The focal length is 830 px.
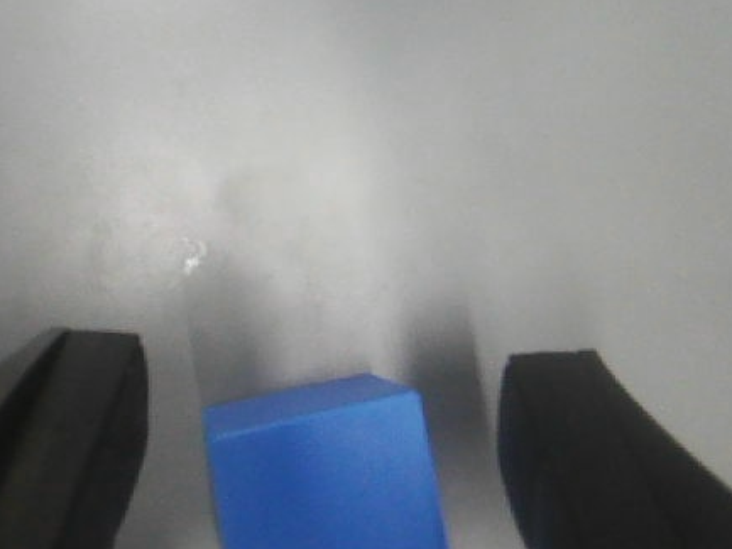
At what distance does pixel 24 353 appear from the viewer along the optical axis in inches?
4.07

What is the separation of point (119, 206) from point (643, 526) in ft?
0.356

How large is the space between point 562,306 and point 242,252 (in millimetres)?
66

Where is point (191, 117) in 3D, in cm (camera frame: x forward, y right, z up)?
(15.9, -3.4, 3.0)

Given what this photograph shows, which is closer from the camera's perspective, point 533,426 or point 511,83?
point 533,426

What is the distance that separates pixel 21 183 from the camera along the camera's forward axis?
15.2cm

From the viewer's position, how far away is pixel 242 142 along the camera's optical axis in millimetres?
161

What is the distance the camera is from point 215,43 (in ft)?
0.527

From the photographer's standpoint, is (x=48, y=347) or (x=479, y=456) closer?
(x=48, y=347)

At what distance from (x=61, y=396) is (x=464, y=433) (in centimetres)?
9.2

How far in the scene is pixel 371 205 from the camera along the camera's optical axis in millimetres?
165

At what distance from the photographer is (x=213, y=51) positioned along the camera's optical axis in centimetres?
16.1

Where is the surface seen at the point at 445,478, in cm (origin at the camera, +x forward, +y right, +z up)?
(16.8, 1.5, -3.9)

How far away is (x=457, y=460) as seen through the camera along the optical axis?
169 mm

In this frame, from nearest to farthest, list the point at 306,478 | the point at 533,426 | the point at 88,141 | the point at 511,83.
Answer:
the point at 533,426, the point at 306,478, the point at 88,141, the point at 511,83

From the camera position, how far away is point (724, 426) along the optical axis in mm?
187

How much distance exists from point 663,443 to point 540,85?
0.099 m

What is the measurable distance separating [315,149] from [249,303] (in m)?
0.033

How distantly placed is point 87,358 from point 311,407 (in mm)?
45

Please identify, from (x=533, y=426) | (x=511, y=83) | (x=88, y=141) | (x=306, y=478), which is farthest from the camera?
(x=511, y=83)

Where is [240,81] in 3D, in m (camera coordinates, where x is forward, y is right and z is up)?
(0.161, -0.024, 0.038)

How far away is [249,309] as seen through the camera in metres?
0.159

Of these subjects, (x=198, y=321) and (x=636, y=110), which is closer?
(x=198, y=321)
